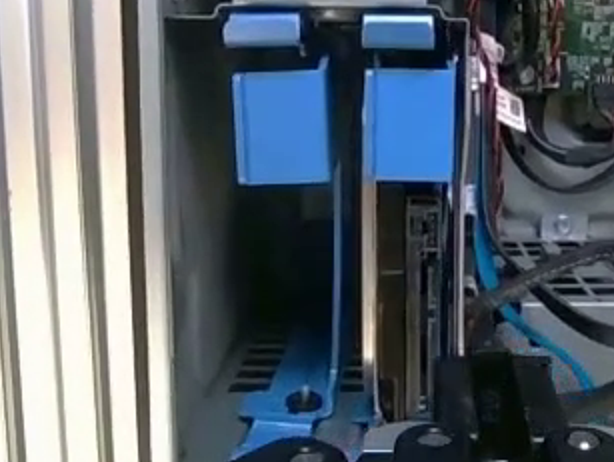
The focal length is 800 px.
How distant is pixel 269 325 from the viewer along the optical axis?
30.1cm

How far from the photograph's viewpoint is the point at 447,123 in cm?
17.9

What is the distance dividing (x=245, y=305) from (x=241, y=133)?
0.118 m

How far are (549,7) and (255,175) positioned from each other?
0.170 m

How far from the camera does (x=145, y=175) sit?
178mm

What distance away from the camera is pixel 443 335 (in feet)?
0.642

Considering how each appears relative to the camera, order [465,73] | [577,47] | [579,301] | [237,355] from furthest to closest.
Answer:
[577,47] → [237,355] → [579,301] → [465,73]

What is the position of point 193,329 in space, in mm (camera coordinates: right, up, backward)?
(-30, -26, -223)

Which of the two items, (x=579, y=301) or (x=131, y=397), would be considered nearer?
(x=579, y=301)

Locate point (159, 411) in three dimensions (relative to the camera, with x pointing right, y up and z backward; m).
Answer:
(-0.032, -0.040, -0.189)

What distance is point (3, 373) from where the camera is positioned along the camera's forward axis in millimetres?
371

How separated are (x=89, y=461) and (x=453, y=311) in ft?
0.774

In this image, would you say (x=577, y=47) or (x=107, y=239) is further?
(x=107, y=239)

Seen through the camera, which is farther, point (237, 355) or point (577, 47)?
point (577, 47)

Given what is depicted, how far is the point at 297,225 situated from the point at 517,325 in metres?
0.125

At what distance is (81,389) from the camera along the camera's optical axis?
0.370 m

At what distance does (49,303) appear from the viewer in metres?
0.364

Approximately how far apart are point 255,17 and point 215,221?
7.4 cm

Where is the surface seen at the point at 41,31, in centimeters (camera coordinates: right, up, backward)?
(-11.1, 8.4, -34.4)

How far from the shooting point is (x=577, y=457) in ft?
0.332

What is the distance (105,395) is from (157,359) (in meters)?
0.195

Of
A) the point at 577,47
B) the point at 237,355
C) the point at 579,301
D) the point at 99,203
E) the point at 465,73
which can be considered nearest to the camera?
the point at 465,73

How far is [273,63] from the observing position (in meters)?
0.191
